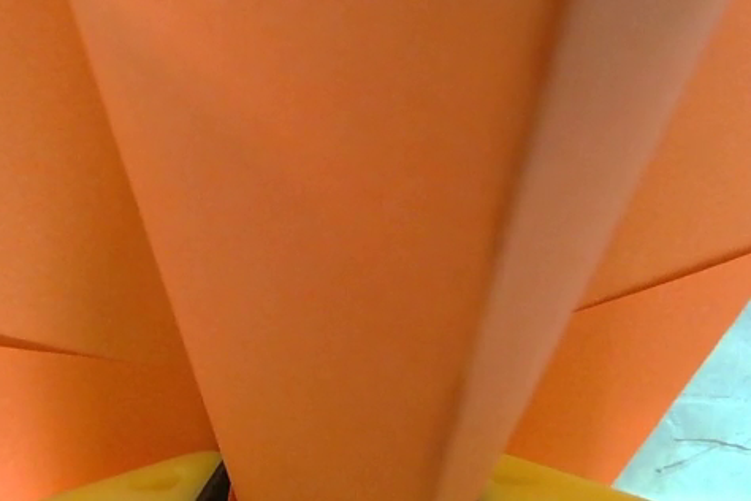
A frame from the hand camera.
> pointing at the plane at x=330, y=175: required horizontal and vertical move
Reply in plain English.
Just 0.0in left and 2.1in up.
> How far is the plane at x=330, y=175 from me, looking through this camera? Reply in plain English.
It's about 2.1in away.
